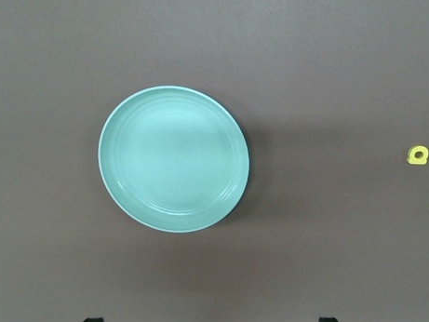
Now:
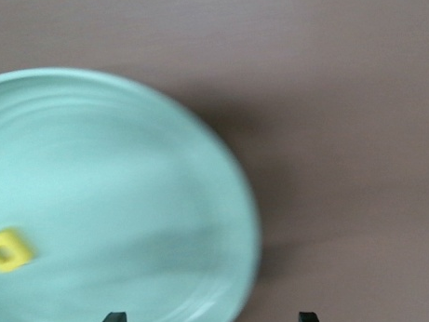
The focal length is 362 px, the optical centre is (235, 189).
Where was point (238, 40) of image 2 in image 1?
[255, 86]
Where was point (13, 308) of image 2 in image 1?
[131, 188]
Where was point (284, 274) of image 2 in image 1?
[259, 199]
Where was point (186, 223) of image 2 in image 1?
[218, 163]
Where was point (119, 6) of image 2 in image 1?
[209, 65]
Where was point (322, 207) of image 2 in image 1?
[283, 168]
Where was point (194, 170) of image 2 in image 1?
[226, 138]
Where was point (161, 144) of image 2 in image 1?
[214, 124]
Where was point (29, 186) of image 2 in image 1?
[154, 132]
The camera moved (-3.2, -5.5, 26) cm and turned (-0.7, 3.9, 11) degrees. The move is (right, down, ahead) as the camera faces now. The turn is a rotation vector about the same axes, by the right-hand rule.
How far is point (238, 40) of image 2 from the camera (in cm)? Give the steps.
In image 1: (255, 86)
Lens distortion: small
Without the rotation = (255, 86) rotated by (0.7, -3.9, -11) degrees = (210, 82)
Disparity in y = 82 - 40 = 42 px
Pixels from centre = 82 - 189 = -107 px
Depth = (focal length × move down - pixels from centre × move ahead) / disparity = (362 × (-5.5) - (-107) × 26) / 42 = (-1991 - (-2782)) / 42 = 791 / 42 = 18.8 cm
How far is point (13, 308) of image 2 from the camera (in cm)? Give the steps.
In image 1: (131, 188)
Lens distortion: small
Without the rotation = (131, 188) rotated by (0.7, -3.9, -11) degrees = (105, 206)
Disparity in y = 206 - 308 = -102 px
Pixels from centre = 206 - 189 = 17 px
Depth = (focal length × move down - pixels from centre × move ahead) / disparity = (362 × (-5.5) - 17 × 26) / (-102) = (-1991 - 442) / (-102) = -2433 / (-102) = 23.9 cm
